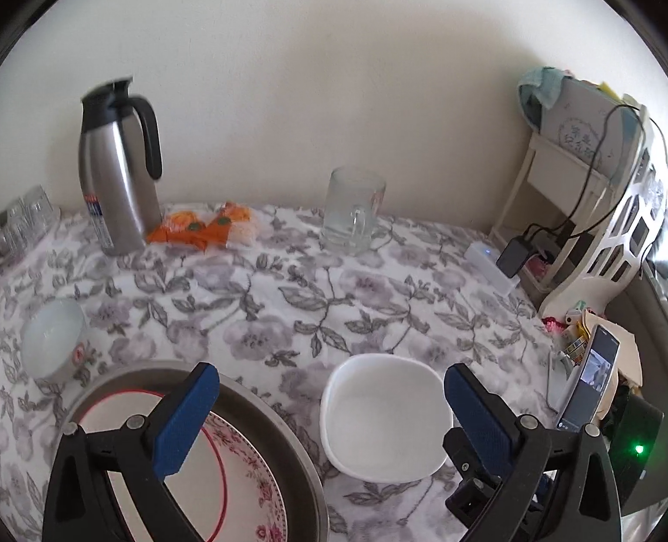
**Give me the depth of the spot at pixel x=126, y=285.**
28.6 centimetres.

**Which sits closer to the camera, the spot at pixel x=256, y=223 or the spot at pixel x=518, y=450, in this frame?**
The spot at pixel x=518, y=450.

**From where this photo was taken, how far away is the spot at pixel x=497, y=383?**
26.8 centimetres.

**please estimate depth for the spot at pixel x=330, y=84**
37.5 centimetres.

**Range to the spot at pixel x=416, y=104?**
40.7 centimetres.

**What's the depth to the spot at pixel x=312, y=414?**
22.5 centimetres.

**Compute the norm of the vector from the spot at pixel x=497, y=383 to the spot at pixel x=330, y=84.**
51.5 centimetres.

